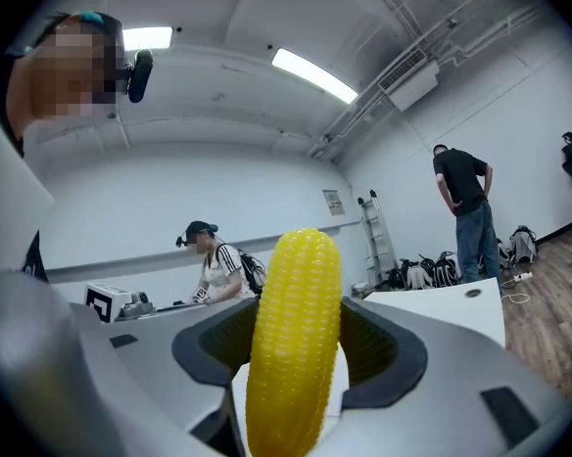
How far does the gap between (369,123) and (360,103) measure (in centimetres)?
57.7

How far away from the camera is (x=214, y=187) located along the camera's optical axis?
1.830 m

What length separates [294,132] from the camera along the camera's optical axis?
2236 mm

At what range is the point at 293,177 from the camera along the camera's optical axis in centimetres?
249.7

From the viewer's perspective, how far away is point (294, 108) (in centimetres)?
200.2

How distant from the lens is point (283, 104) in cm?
190.2

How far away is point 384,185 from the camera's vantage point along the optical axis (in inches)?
96.29

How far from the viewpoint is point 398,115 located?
187.5 centimetres

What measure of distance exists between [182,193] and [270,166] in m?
1.399

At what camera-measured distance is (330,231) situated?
2.598 m

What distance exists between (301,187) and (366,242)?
5.966ft

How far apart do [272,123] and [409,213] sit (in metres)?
2.784

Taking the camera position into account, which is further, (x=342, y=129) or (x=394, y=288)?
(x=342, y=129)

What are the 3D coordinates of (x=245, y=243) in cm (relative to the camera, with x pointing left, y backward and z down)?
(52.5, -188.1, 19.0)

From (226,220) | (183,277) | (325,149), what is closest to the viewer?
(183,277)

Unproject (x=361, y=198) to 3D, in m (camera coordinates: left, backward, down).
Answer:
(-1.634, -2.919, -0.654)

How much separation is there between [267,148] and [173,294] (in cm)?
259.8

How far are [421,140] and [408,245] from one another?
1.852 metres

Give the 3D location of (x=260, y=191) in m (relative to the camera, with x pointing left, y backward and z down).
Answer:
(0.384, -2.121, -0.544)

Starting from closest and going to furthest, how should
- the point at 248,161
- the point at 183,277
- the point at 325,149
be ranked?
the point at 183,277 < the point at 248,161 < the point at 325,149

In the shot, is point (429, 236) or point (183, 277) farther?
point (429, 236)

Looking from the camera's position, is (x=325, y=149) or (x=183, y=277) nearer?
(x=183, y=277)

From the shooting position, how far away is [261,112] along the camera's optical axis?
1.955m
